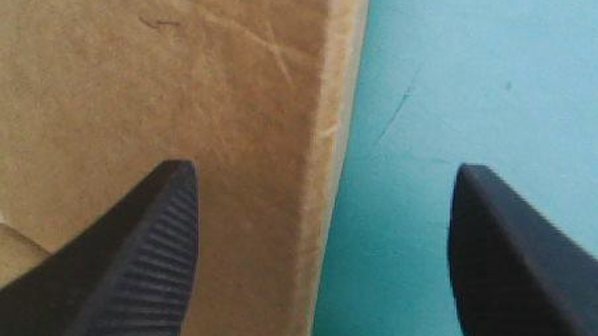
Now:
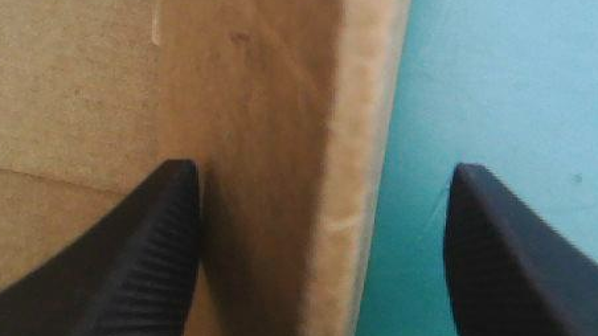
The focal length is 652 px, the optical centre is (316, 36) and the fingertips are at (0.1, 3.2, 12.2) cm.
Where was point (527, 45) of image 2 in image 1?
out of view
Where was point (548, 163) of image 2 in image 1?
[486, 74]
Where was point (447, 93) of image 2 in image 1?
[407, 22]
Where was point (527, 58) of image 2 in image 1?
out of view
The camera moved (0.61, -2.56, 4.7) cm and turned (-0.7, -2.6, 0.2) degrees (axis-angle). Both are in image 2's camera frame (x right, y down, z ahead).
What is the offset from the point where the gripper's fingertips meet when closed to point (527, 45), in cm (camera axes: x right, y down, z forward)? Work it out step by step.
Match in image 1: out of view, so can't triangulate
Estimated depth ~ 19.8 cm
Right of the camera = (x - centre x) * depth / focal length = (527 - 316) * 19.8 / 652 = 6.4 cm
Down from the camera = (y - centre y) * depth / focal length = (45 - 36) * 19.8 / 652 = 0.3 cm
From the fingertips = (right, down, depth) - fingertips = (6.4, 0.3, 19.8) - (0.1, 3.2, 12.2) = (6.3, -2.9, 7.6) cm
Would closing now pinch that exact spot? no
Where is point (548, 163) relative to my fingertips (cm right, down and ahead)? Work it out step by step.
Match in image 1: (486, 74)
Lens distortion: small
Without the rotation = (486, 74) rotated by (0.7, 2.6, -0.2) degrees = (518, 66)
Disparity in y = 66 - 163 = -97 px
Pixels from centre = 66 - 36 = 30 px
Depth = (focal length * move down - pixels from centre * move ahead) / disparity = (652 * (-2.56) - 30 * 4.7) / (-97) = (-1669.12 - 141) / (-97) = -1810.12 / (-97) = 18.7 cm
Right of the camera = (x - centre x) * depth / focal length = (548 - 316) * 18.7 / 652 = 6.7 cm
Down from the camera = (y - centre y) * depth / focal length = (163 - 36) * 18.7 / 652 = 3.6 cm
From the fingertips = (right, down, depth) - fingertips = (6.7, 3.6, 18.7) - (0.1, 3.2, 12.2) = (6.6, 0.4, 6.5) cm
Would closing now pinch that exact spot? no
